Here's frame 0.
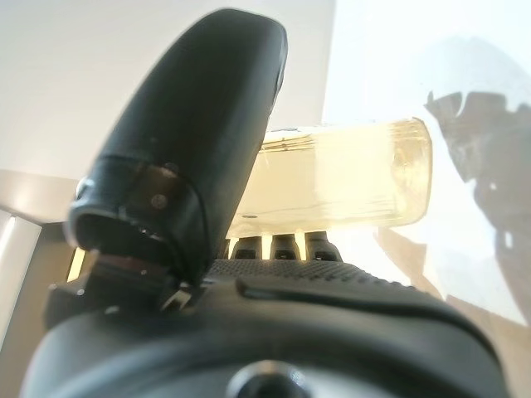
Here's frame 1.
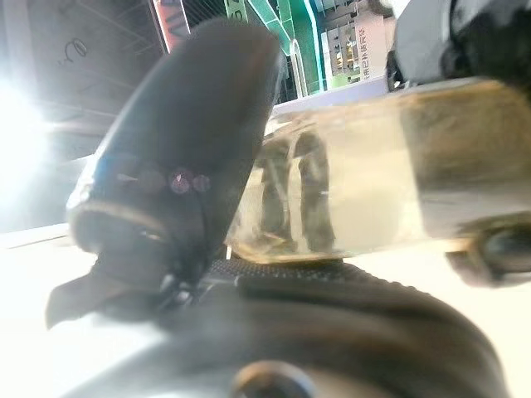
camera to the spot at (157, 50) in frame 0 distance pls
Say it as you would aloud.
eleven inches
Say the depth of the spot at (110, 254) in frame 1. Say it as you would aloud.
two inches
